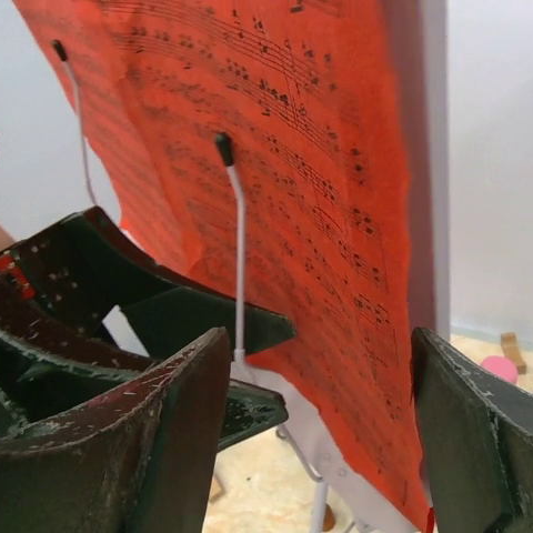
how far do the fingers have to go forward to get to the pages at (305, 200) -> Close to 3.5 cm.
